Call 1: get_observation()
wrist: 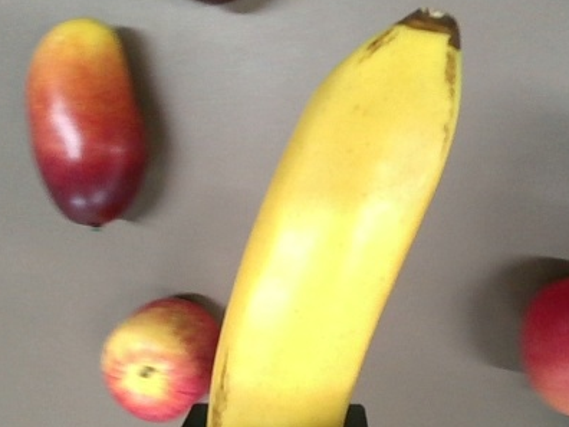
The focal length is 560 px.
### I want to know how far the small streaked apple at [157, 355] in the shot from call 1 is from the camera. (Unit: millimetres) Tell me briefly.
Close to 333 mm.

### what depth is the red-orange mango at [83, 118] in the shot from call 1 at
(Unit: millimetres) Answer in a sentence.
The red-orange mango at [83, 118] in the shot from call 1 sits about 322 mm away.

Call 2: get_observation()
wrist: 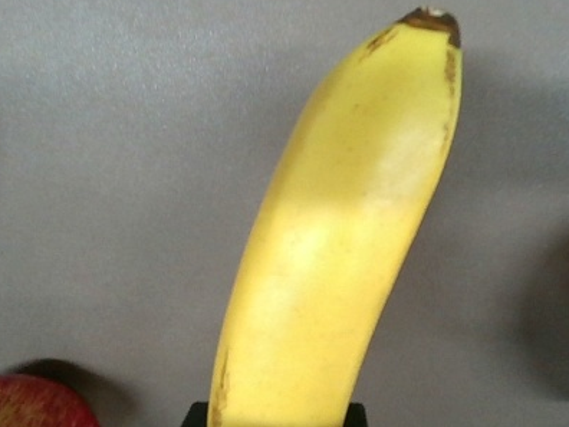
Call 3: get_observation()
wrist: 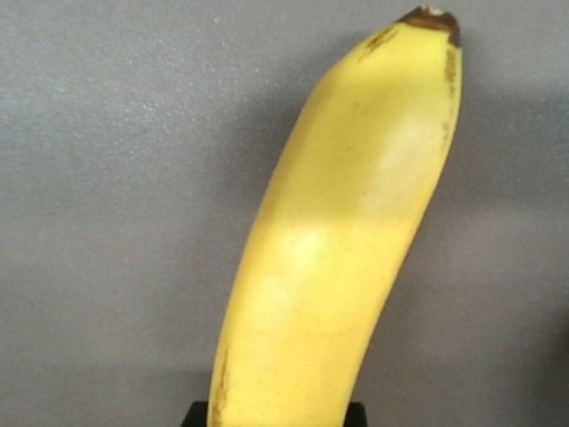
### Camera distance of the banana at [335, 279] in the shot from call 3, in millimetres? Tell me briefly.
It's 123 mm away.

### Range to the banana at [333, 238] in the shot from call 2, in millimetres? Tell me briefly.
122 mm, roughly.

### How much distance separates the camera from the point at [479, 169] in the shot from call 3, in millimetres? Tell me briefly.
It's about 157 mm away.

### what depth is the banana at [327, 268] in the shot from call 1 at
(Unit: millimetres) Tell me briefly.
It's about 123 mm away.

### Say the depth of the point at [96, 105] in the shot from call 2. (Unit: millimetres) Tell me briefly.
It's roughly 201 mm from the lens.

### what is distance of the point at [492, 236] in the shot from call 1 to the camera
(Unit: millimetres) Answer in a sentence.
The camera is 331 mm from the point at [492, 236] in the shot from call 1.

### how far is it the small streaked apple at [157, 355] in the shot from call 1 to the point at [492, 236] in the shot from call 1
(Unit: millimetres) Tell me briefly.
Around 214 mm.

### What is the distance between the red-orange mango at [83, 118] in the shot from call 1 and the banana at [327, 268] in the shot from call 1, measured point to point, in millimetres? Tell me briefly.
I'd say 242 mm.

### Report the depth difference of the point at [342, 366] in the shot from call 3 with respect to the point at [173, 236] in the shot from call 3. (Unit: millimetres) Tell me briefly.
Looks like -38 mm.

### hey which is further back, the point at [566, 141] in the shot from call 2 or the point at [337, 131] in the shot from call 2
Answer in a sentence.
The point at [566, 141] in the shot from call 2 is further.

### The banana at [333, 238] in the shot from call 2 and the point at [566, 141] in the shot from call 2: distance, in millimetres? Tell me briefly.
110 mm or so.

